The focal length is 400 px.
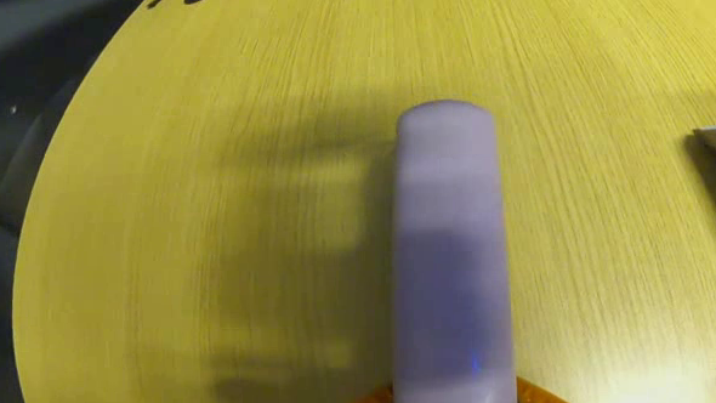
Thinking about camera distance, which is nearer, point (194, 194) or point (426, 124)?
point (426, 124)

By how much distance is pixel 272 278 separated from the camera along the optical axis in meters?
0.188

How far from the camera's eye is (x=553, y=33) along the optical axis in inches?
8.16

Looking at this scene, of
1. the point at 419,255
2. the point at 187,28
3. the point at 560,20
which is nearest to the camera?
the point at 419,255

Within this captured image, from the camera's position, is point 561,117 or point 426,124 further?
point 561,117

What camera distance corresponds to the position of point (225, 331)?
0.184 meters

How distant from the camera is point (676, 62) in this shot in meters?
0.174

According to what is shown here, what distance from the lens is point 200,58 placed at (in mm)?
297

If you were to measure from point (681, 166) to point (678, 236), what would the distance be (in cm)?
4.5

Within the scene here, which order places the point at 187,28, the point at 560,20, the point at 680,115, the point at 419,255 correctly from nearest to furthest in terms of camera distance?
the point at 419,255, the point at 680,115, the point at 560,20, the point at 187,28

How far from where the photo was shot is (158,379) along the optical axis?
18.5 centimetres

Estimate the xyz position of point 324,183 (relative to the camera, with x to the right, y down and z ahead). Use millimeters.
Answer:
(-18, -10, 202)

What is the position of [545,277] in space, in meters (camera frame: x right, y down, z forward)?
(0.081, 0.038, 0.153)

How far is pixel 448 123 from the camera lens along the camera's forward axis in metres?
0.133

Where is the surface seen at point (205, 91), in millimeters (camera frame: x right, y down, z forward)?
(-120, -93, 272)

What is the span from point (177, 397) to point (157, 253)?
0.098 m

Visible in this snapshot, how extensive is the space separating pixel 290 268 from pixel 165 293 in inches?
3.46

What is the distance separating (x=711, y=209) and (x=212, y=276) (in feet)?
0.883

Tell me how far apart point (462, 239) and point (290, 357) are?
0.110 meters

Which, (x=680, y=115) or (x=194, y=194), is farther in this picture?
(x=194, y=194)

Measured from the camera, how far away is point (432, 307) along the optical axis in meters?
0.108

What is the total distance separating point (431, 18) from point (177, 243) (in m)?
0.232

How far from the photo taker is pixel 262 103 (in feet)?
0.800
